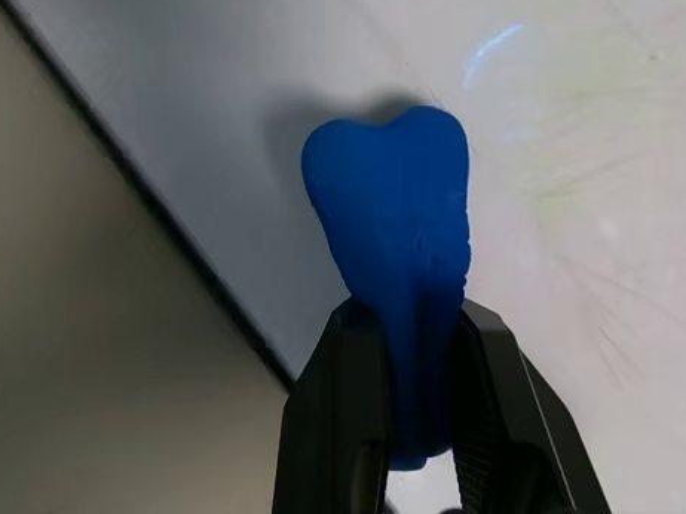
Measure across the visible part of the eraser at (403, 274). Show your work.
Physical span ≈ 6.8 cm
Edge pixels: (379, 123), (432, 454)
Span in pixels = √((432 - 379)² + (454 - 123)²) = 335 px
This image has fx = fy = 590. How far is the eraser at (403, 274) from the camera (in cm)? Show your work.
Depth = focal length · physical span / span in pixels = 590 · 6.8 / 335 = 12.0 cm
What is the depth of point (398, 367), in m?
0.115
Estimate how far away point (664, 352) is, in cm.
16.5
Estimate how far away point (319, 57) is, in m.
0.132
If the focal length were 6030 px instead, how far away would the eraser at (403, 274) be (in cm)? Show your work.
Depth = focal length · physical span / span in pixels = 6030 · 6.8 / 335 = 122.4 cm
